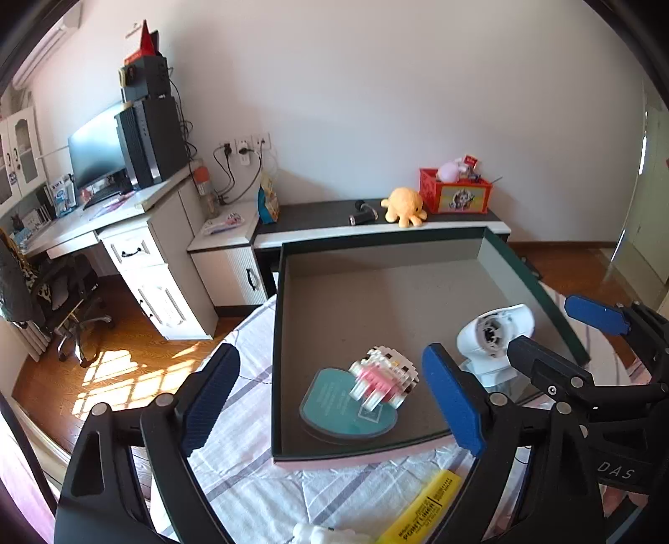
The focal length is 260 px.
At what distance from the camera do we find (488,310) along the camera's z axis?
0.867 feet

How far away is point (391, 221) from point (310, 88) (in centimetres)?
71.0

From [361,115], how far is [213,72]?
2.414 feet

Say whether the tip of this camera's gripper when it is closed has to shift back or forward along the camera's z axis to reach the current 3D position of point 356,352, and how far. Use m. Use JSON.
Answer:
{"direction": "forward", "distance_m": 0.109}

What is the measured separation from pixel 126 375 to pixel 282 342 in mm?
1345

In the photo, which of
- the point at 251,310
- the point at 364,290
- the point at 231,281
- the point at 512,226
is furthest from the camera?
the point at 512,226

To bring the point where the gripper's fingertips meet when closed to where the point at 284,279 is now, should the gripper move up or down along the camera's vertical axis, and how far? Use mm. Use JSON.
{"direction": "up", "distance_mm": 30}

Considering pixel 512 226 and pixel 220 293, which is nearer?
pixel 220 293

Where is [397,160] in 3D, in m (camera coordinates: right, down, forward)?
(0.340, -0.575, 1.165)

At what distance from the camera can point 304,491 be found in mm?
144

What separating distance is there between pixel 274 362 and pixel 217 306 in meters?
1.149

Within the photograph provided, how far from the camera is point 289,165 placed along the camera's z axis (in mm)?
1157

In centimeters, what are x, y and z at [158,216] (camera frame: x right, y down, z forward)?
(-62.8, -21.8, 78.1)

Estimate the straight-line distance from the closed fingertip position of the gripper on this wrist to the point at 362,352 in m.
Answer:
0.120

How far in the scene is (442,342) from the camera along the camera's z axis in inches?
9.43

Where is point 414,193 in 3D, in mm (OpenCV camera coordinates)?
(363, -350, 1010)

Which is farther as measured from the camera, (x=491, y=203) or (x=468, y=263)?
(x=491, y=203)

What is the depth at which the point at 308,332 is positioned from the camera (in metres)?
0.262

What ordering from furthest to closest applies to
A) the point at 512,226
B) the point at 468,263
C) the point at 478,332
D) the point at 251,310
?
1. the point at 512,226
2. the point at 251,310
3. the point at 468,263
4. the point at 478,332

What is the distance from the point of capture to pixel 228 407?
0.658ft

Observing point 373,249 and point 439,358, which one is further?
point 373,249

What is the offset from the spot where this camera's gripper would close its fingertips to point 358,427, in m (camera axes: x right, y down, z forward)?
(0.020, 0.070, 0.025)

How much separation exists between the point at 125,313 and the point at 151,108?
1281 mm

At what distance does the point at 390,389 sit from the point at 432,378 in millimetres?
54

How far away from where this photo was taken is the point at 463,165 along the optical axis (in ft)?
3.413

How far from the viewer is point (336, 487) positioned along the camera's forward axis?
0.146 meters

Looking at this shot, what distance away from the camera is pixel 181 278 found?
36.88 inches
